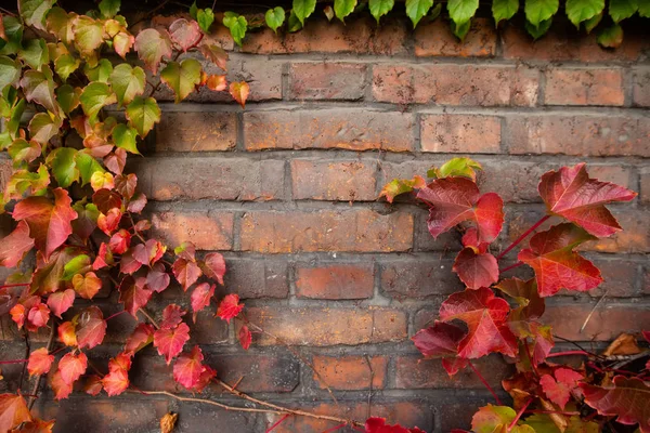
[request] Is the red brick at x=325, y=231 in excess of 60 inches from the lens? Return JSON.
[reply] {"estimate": false}
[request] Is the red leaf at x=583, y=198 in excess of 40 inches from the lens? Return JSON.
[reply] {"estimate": false}
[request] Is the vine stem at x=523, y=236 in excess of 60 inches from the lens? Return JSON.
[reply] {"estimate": false}
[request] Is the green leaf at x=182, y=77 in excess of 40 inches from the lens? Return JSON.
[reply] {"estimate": false}
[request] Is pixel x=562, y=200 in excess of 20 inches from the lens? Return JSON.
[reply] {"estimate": true}
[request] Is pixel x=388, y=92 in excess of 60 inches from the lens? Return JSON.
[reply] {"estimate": false}
